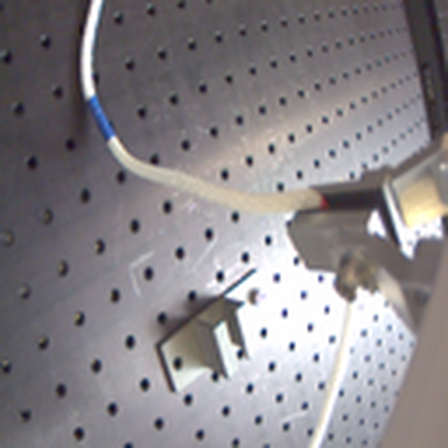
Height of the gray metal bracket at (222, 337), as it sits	1 inch.
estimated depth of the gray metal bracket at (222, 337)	9 inches.
